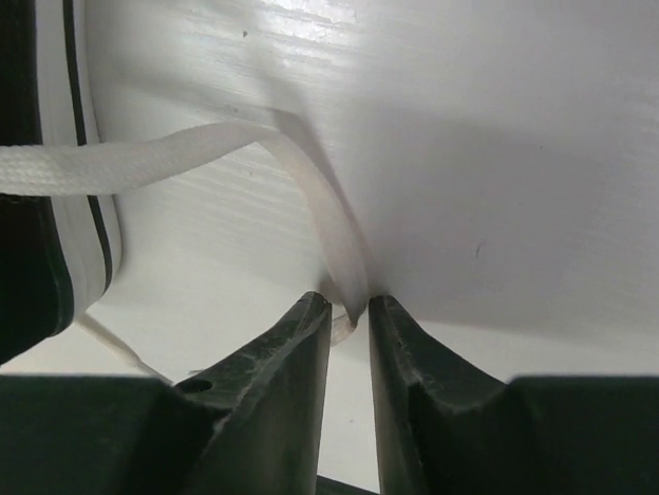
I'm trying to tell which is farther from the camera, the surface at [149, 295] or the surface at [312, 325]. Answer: The surface at [149, 295]
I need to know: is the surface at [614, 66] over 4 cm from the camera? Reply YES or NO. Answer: YES
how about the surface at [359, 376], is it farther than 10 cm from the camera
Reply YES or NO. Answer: YES
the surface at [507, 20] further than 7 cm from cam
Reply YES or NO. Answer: YES
